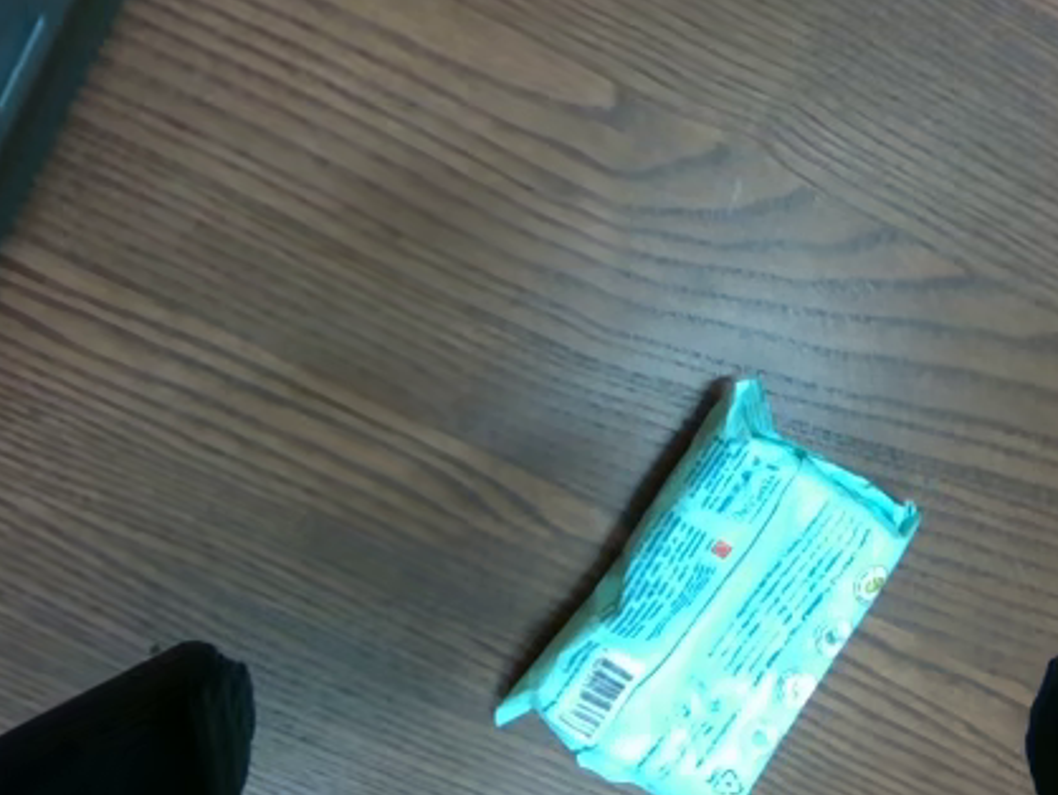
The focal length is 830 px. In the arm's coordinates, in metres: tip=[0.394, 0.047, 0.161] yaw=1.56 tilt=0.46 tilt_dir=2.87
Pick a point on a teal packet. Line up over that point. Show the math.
Teal packet: pixel (672, 679)
Going straight down, the gripper lands at: (561, 503)
Gap right in the picture ≈ 0.033 m
Gap up in the picture ≈ -0.051 m
Picture right, in the arm's axes = (cos(yaw), sin(yaw)) = (cos(1.56), sin(1.56)) = (0.011, 1.000)
Picture up, in the arm's axes = (-sin(yaw), cos(yaw)) = (-1.000, 0.011)
Move = gap right · picture right + gap up · picture up = 0.033 · (0.011, 1.000) + (-0.051) · (-1.000, 0.011) = (0.051, 0.032) m
Goal = tip + move = (0.394, 0.047) + (0.051, 0.032) = (0.445, 0.079) m
Distance to move = √(0.051² + 0.032²) = 0.060 m
Lined up already (within 0.02 m)? 0.060 ≥ 0.02, so no
